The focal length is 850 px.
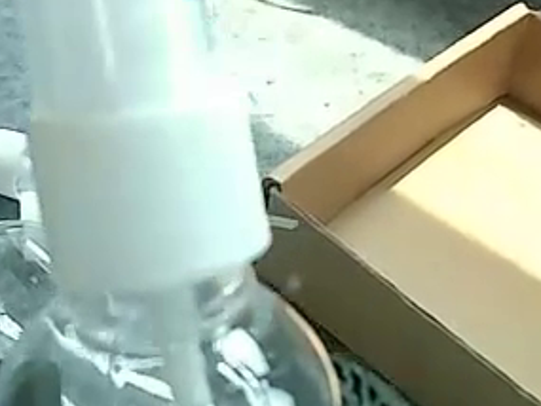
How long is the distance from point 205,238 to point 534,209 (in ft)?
0.800

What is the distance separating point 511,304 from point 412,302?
0.068 meters

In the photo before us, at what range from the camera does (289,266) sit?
0.263 metres

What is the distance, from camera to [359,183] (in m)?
0.300

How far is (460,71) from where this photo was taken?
1.038ft

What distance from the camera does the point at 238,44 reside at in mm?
368

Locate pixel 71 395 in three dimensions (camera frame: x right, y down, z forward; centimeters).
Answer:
(-2.4, 2.3, 10.0)

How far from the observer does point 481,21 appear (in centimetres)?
40.1

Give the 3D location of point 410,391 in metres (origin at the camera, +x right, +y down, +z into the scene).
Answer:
(0.041, 0.055, 0.253)

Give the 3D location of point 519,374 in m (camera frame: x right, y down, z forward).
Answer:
(0.075, 0.052, 0.268)

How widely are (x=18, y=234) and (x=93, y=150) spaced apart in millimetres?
185

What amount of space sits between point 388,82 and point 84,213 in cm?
28.1

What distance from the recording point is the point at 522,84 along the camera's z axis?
1.160 ft

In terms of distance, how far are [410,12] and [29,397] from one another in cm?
33.1

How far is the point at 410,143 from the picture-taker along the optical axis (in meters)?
0.318

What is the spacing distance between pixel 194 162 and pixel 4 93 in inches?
10.05

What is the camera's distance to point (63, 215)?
9.6 centimetres

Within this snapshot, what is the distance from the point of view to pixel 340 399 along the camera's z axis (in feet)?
0.364
